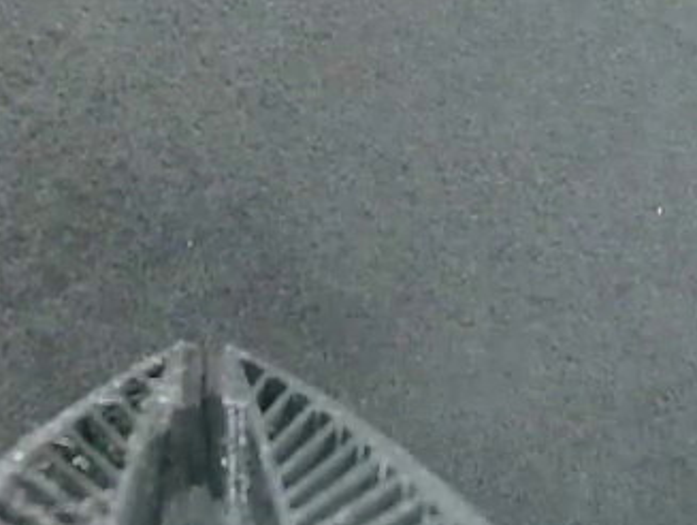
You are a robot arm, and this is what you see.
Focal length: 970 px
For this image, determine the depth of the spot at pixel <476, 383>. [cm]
Approx. 18 centimeters.
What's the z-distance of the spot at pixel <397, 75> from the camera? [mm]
Approx. 215 millimeters.
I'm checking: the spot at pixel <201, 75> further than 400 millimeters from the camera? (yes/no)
No.
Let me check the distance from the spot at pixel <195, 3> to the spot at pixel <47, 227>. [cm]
Approx. 6 centimeters.
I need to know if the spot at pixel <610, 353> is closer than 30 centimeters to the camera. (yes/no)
Yes.
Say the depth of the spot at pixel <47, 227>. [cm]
Approx. 18 centimeters.
